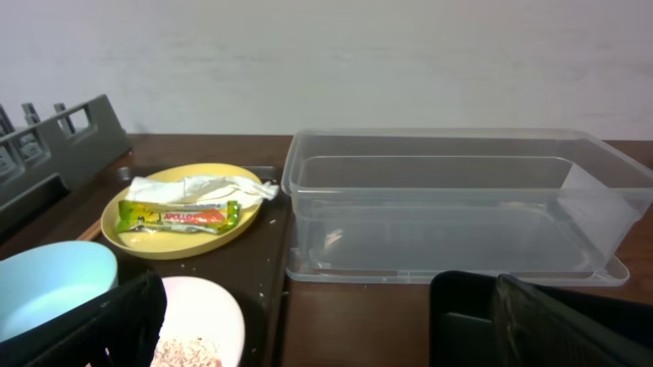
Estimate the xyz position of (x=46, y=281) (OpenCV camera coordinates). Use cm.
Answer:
(-24.7, 8.9, 29.3)

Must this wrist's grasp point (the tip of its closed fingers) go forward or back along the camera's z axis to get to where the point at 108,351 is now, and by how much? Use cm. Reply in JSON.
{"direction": "back", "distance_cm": 1.9}

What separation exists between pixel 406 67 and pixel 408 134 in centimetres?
21.4

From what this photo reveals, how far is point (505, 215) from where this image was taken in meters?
0.281

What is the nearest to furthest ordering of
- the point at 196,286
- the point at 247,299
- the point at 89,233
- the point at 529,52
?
the point at 196,286 → the point at 247,299 → the point at 89,233 → the point at 529,52

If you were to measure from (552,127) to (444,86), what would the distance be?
8.20 inches

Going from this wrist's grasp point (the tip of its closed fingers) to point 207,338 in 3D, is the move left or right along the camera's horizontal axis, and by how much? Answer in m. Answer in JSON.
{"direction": "left", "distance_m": 0.076}

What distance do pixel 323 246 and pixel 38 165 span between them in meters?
0.383

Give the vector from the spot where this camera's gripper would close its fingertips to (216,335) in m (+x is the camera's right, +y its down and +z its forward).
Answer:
(-0.070, 0.067, 0.123)

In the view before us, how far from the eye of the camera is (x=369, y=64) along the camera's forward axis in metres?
0.543

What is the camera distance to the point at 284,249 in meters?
0.346

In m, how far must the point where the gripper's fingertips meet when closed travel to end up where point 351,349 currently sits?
0.187

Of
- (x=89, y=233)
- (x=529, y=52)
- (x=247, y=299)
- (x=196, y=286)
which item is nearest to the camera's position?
(x=196, y=286)

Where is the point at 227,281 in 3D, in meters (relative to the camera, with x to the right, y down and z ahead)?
(-0.091, 0.094, 0.312)

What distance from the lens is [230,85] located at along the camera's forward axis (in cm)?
57.8

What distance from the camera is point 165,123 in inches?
24.57

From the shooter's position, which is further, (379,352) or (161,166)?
(161,166)

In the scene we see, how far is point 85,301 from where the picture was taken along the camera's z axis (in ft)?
0.950

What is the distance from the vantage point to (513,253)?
304mm

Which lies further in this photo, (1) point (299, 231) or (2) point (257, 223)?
(2) point (257, 223)

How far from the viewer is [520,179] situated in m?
0.390

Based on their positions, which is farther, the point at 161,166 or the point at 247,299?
the point at 161,166

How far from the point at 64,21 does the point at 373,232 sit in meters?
0.625

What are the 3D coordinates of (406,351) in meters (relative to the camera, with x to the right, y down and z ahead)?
(0.064, 0.130, 0.252)

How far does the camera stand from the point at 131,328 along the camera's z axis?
0.081 metres

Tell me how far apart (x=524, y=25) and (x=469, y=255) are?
396 millimetres

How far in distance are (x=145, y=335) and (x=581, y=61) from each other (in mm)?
663
